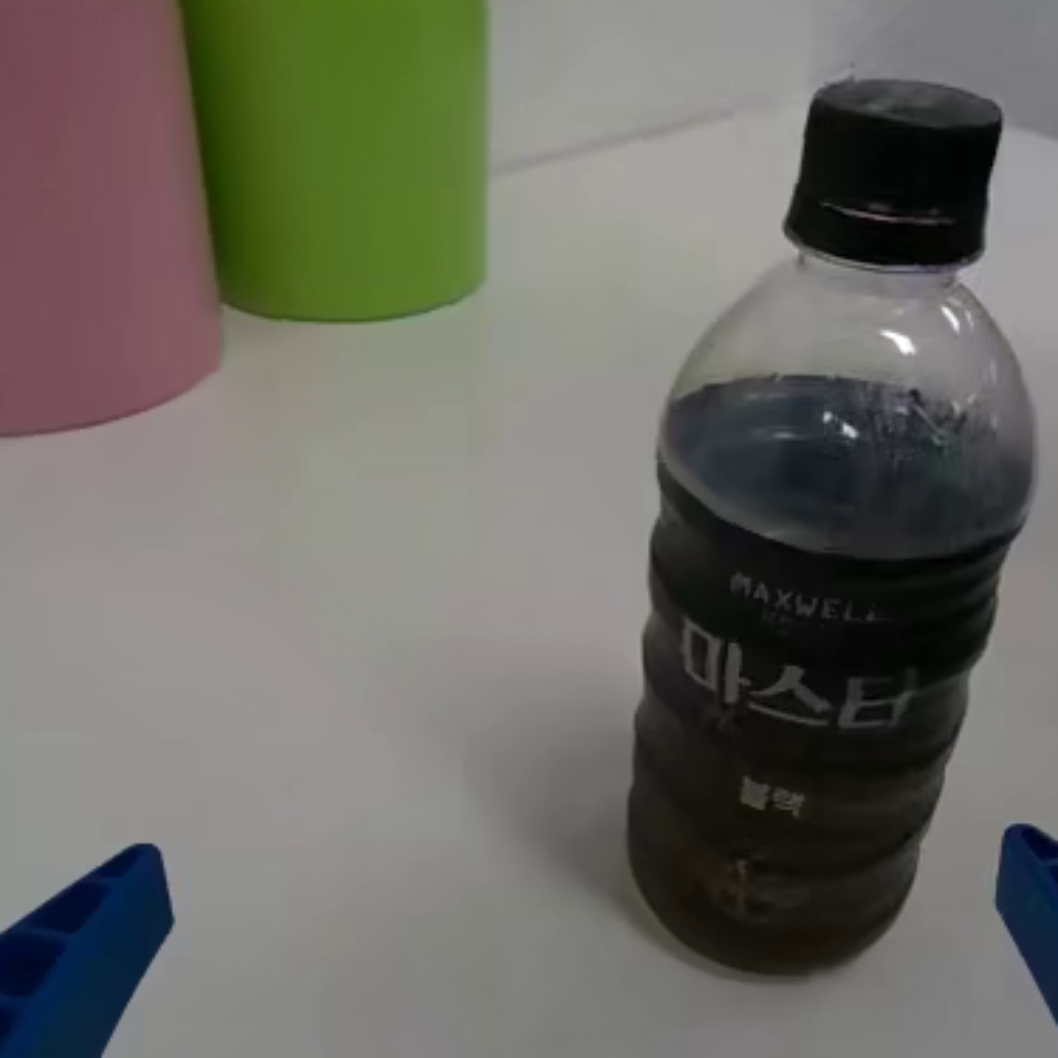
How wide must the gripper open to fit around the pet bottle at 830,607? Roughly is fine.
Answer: Around 6 cm
